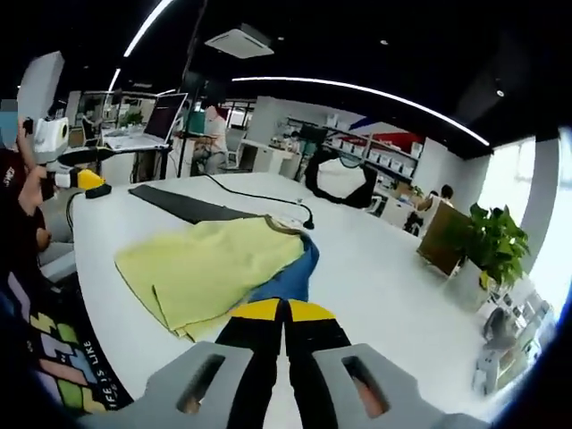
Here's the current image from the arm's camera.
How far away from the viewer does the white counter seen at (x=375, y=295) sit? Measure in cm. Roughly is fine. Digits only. 36
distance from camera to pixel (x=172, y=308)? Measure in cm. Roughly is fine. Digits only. 20
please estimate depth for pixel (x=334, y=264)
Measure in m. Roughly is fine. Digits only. 0.44
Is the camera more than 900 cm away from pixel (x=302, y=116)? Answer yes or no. No.
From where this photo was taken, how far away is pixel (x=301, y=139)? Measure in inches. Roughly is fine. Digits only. 156
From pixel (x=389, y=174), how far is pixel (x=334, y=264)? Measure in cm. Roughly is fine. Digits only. 477
